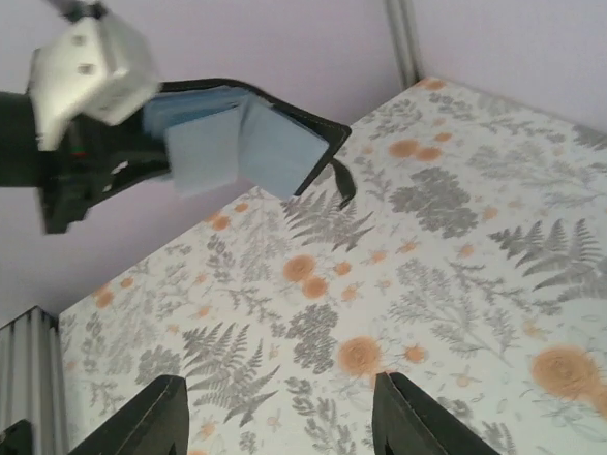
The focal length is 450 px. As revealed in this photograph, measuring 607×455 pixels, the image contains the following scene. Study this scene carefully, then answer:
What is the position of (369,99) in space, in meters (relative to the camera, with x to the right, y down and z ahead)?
(0.112, -0.218, 0.774)

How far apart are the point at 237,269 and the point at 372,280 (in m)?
0.185

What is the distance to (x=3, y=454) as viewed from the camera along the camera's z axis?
469 millimetres

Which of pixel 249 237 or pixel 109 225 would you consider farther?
pixel 109 225

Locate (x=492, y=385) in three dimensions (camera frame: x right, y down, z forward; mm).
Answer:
(158, 132, 377)

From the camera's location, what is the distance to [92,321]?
606mm

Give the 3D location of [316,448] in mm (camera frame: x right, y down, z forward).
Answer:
(11, 195, 386)

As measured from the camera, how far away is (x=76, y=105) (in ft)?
0.740

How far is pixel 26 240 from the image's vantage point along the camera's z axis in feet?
2.010

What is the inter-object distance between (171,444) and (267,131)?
0.857 ft

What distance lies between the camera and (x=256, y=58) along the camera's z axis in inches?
25.44

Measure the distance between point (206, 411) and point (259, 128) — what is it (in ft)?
0.978

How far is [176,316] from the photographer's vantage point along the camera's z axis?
21.96 inches

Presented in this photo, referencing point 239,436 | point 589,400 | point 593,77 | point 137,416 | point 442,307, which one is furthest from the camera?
point 593,77

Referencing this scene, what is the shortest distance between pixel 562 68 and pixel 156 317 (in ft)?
1.912

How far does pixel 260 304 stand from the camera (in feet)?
1.726

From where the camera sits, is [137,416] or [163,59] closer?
[137,416]

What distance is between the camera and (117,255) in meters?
0.691

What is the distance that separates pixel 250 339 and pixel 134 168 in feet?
0.842

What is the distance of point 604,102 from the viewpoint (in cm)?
52.0

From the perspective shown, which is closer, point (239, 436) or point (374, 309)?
point (239, 436)

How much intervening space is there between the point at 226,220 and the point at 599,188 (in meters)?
0.463

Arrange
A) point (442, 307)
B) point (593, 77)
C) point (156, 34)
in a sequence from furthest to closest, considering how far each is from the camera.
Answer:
1. point (156, 34)
2. point (593, 77)
3. point (442, 307)
